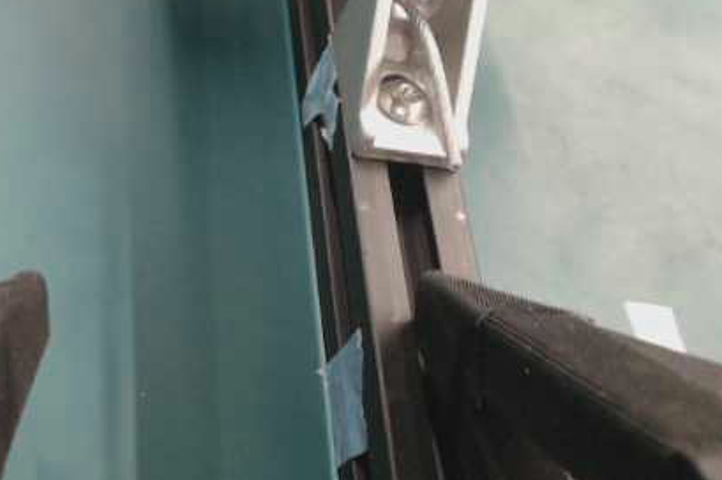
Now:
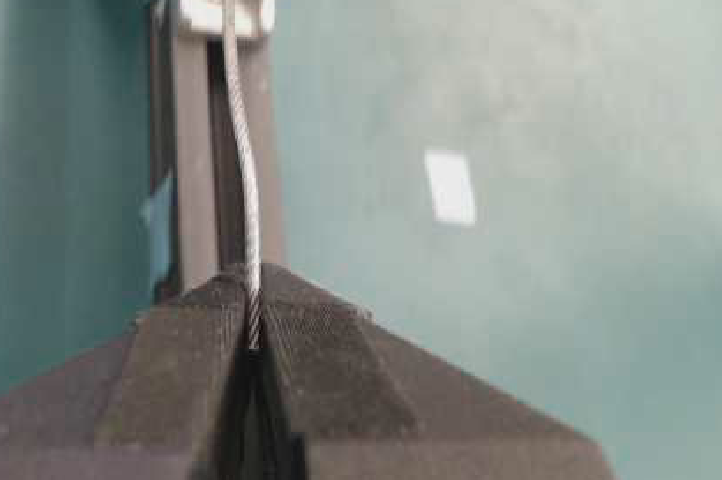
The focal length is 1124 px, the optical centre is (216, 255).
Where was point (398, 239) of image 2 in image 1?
hidden
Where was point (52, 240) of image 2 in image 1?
[201, 407]
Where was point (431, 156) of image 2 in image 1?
[632, 303]
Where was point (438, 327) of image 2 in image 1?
out of view
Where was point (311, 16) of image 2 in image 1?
[476, 147]
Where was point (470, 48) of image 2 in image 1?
[656, 181]
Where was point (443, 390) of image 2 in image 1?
on the gripper
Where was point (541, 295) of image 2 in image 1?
out of view
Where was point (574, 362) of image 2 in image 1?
out of view
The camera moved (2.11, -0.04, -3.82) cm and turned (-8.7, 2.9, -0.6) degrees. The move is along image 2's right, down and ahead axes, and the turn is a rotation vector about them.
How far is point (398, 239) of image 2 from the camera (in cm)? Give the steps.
Same point in image 1: hidden, so can't triangulate
Estimated depth ~ 25.4 cm
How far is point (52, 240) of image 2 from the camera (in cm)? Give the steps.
Same point in image 1: (201, 407)
Lens distortion: small
Corrected for the turn = (201, 407) rotated by (8.7, -2.9, 0.6) degrees = (144, 235)
Shift in x = 144 - 52 = 92 px
Pixels from centre = 144 - 216 = -72 px
Depth = (focal length * move right - pixels from centre * move ahead) / shift = (1124 * 2.11 - (-72) * (-3.82)) / 92 = (2371.64 - 275.04) / 92 = 2096.6 / 92 = 22.8 cm
